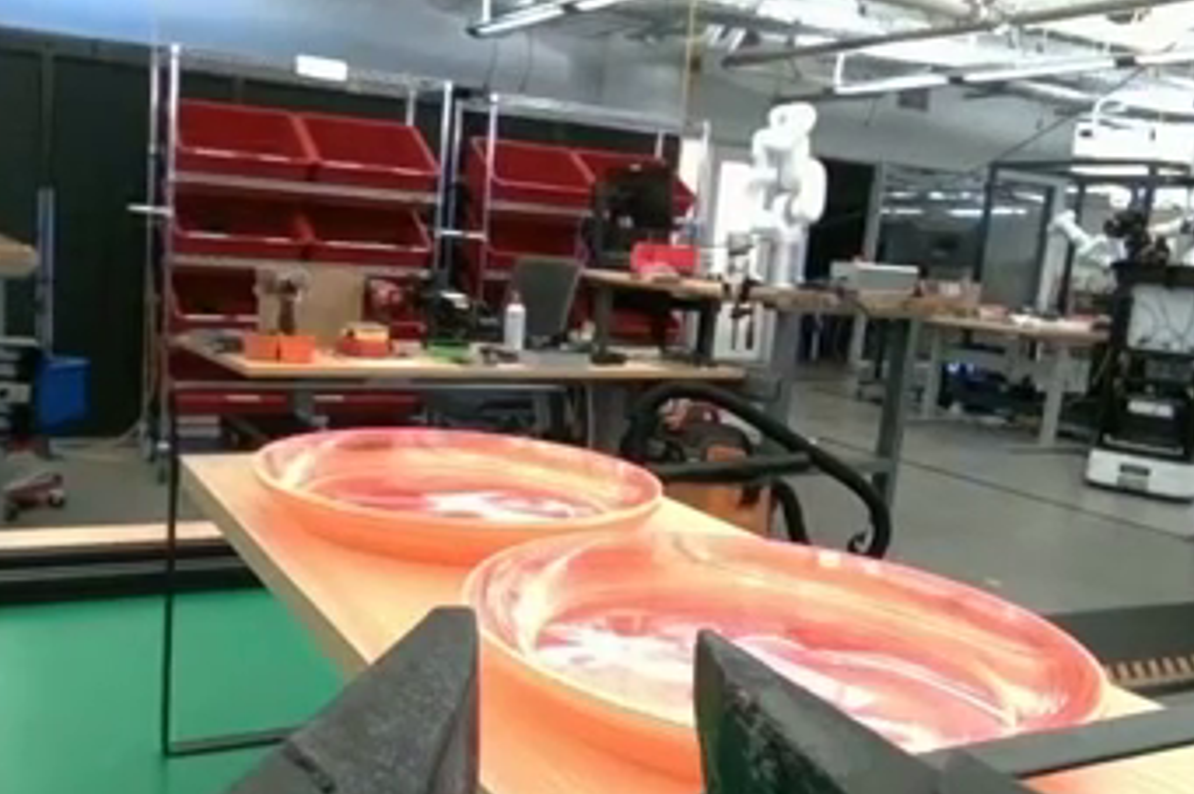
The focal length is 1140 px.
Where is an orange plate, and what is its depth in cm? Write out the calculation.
Pixel: (404, 480)
Edges: (278, 496), (660, 496)
Size in the image = 660 - 278 = 382 px
Real size ≈ 15.5 cm
Depth = focal length × real size / size in the image = 1140 × 15.5 / 382 = 46.3 cm
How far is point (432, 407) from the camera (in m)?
3.55
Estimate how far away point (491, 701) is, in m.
0.27
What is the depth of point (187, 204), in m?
4.27
